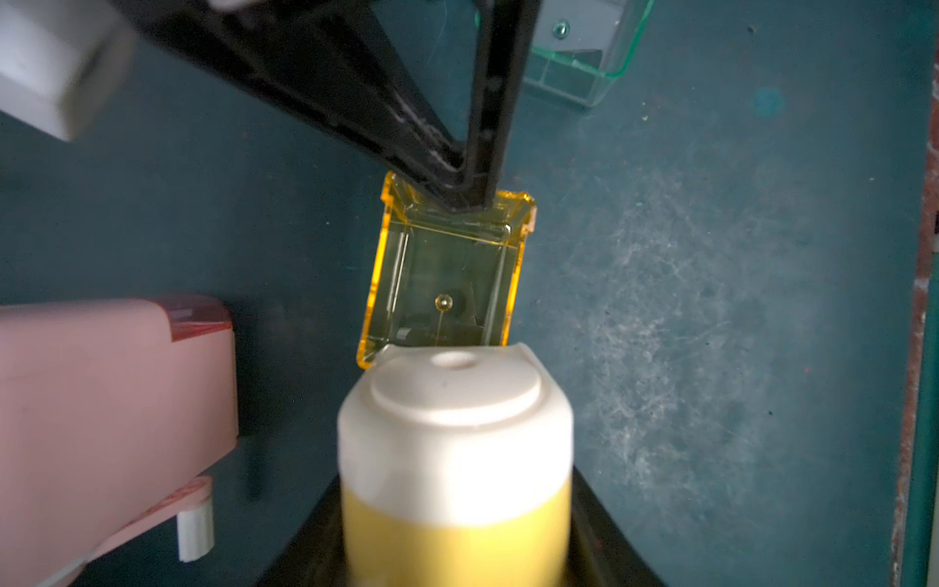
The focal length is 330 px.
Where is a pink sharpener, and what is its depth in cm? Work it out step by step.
Location: (119, 412)
Edges: (118, 300), (118, 545)
Apparent size = 545 - 300 = 245 px
True size ≈ 7.6 cm
Distance from the camera = focal length × true size / apparent size = 330 × 7.6 / 245 = 10.2 cm
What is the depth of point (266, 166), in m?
0.14
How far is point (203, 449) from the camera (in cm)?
12.4
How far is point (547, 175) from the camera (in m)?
0.13
